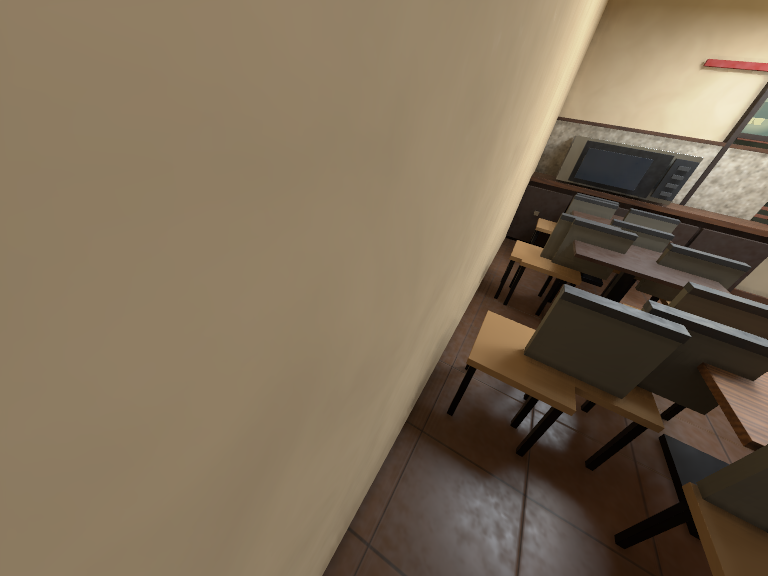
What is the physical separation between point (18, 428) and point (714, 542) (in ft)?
5.08

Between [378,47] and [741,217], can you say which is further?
[741,217]

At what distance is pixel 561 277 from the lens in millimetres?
2285

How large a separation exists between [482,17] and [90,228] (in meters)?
0.41

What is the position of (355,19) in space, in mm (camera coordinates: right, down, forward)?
(-16, -154, 155)

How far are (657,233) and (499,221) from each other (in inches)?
64.49

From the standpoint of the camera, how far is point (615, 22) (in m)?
3.22

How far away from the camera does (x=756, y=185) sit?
3153 millimetres

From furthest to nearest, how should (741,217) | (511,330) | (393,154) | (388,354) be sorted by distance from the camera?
(741,217)
(511,330)
(388,354)
(393,154)

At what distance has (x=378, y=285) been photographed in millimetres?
348

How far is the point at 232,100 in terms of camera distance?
0.381 ft

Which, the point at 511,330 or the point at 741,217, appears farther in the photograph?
the point at 741,217

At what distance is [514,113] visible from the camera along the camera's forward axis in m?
0.71

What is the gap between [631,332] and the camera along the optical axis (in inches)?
43.89

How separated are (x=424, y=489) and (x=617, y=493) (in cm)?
100.9

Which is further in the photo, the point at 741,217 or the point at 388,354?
the point at 741,217

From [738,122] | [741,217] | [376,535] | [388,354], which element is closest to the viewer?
[388,354]

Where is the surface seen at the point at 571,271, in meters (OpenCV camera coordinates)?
(1.637, -0.144, 2.363)

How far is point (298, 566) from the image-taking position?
1.920ft

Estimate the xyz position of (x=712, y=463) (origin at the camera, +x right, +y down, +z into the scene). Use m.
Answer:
(1.864, 0.996, 1.536)

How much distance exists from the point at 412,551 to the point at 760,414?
1367 millimetres

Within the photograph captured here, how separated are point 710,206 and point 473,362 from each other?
444.0cm

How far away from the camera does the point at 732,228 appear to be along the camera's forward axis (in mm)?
2999
